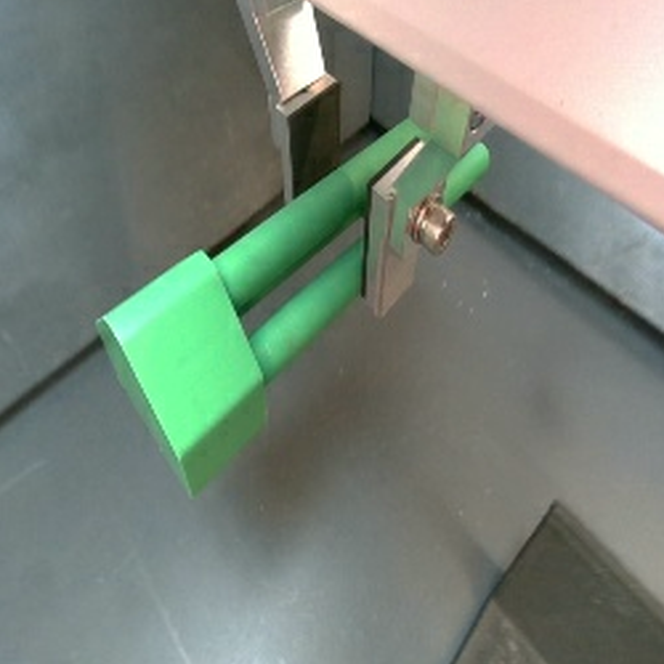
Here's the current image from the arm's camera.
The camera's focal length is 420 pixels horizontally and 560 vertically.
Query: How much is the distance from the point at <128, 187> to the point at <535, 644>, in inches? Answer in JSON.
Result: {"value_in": 10}
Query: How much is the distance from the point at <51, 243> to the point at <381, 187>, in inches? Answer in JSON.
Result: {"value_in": 8}
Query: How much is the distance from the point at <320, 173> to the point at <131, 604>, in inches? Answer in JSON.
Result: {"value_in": 6}
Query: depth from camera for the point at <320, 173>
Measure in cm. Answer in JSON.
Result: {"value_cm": 14}
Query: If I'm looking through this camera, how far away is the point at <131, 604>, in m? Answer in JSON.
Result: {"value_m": 0.17}
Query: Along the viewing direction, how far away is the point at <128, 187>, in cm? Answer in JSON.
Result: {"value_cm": 23}
